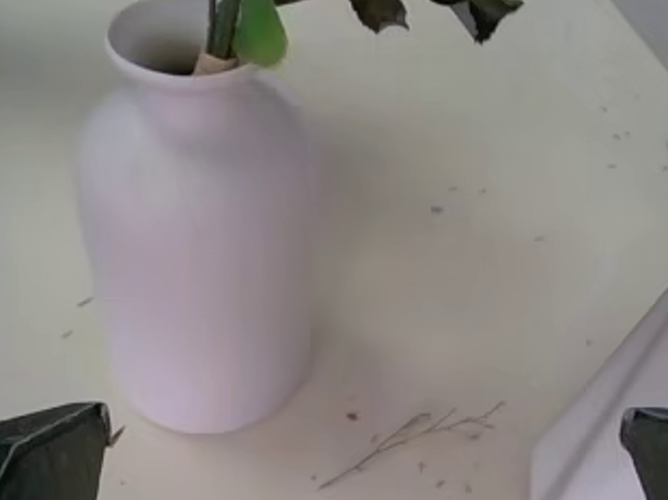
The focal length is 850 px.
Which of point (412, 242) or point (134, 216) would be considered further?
point (412, 242)

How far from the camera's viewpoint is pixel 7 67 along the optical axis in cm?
46.6

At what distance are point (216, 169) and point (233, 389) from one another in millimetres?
90

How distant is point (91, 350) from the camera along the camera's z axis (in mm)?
334

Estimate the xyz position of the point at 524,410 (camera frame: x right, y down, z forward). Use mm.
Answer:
(77, 65, 339)

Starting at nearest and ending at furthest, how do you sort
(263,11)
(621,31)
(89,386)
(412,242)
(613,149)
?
1. (263,11)
2. (89,386)
3. (412,242)
4. (613,149)
5. (621,31)

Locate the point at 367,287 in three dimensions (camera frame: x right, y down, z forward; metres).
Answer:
(0.015, 0.017, 0.376)

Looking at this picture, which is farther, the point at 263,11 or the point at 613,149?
the point at 613,149

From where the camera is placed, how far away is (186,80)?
0.735 ft

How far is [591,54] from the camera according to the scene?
55.0 centimetres

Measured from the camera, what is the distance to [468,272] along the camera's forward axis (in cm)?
39.1

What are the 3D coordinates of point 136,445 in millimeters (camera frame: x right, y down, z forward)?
(-73, 72, 305)

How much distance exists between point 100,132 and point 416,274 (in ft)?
0.588

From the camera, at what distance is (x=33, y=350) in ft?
1.084

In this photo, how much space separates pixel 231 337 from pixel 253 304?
0.014 meters

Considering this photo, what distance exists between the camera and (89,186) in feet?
0.822

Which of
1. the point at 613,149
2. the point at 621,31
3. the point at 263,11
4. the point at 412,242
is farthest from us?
the point at 621,31

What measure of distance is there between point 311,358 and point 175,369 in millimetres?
76

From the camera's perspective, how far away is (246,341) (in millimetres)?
279

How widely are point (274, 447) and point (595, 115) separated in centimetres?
29.6

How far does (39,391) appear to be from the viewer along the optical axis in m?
0.316

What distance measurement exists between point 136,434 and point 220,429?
3.2 cm
